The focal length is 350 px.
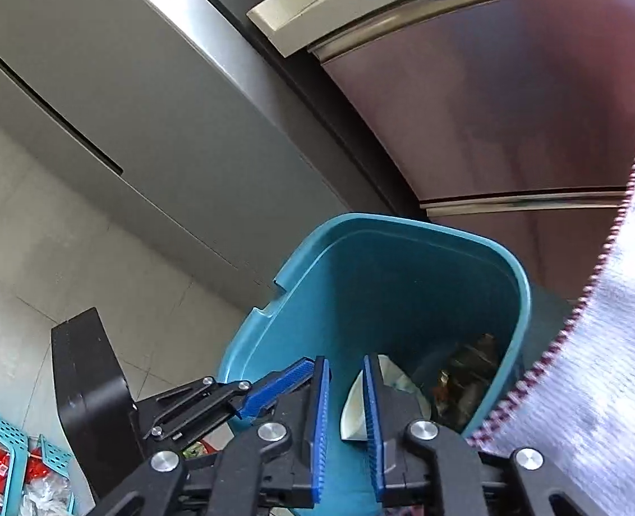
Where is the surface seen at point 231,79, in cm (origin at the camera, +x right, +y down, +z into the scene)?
(-11.0, -22.3, 38.0)

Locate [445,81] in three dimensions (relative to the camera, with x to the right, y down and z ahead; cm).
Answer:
(15.0, -21.8, 36.0)

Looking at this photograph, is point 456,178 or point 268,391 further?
point 456,178

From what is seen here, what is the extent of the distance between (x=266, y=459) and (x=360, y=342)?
0.880ft

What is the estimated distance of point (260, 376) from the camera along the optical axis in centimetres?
27.7

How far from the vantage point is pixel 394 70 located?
0.38m

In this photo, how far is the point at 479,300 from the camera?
222mm

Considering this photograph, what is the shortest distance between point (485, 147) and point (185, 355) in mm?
1291

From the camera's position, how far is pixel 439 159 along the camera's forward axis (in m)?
0.48

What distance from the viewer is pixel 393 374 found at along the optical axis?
1.028 feet

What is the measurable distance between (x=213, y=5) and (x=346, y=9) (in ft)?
0.61

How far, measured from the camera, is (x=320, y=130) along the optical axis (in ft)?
1.59

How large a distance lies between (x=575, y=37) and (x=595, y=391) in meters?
0.36

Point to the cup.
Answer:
[356,410]

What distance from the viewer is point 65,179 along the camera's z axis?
0.93 m

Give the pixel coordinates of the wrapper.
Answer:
(468, 371)

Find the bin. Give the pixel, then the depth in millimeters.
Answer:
(294,342), 294 millimeters

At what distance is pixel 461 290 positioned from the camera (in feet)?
0.77

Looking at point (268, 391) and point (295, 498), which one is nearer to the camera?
point (295, 498)
